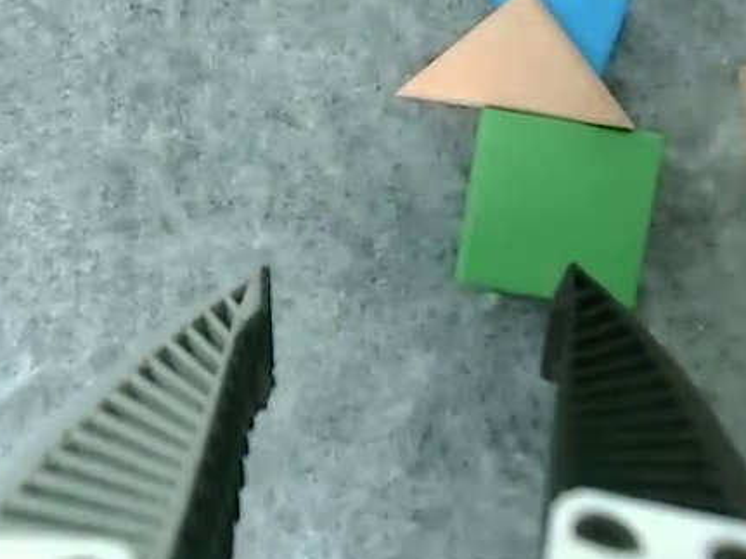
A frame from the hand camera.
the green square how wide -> About 3.2 cm, judging by the image.
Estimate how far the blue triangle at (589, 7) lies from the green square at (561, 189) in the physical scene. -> Close to 3.5 cm.
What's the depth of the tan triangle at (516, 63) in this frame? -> Looks like 13.9 cm.
